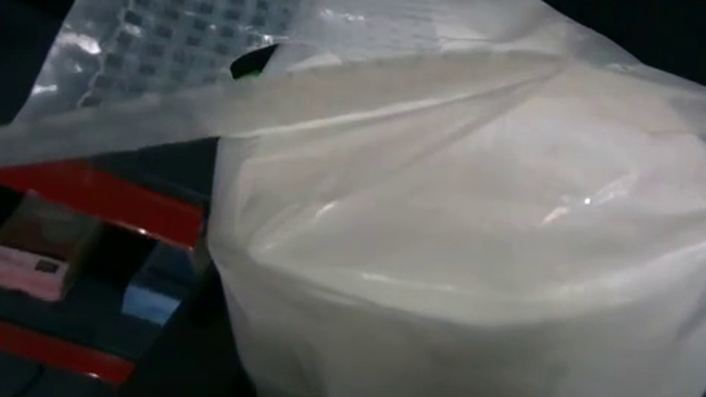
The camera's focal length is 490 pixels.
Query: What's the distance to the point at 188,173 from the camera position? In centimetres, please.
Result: ~39.6 centimetres.
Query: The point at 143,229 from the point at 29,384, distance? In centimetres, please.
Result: ~79.2 centimetres.
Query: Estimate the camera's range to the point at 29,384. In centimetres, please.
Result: ~97.4 centimetres.
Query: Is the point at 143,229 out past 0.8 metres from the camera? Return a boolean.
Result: False
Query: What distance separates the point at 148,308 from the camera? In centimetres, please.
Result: ~76.2 centimetres.
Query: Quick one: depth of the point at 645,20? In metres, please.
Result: ~0.489 metres.
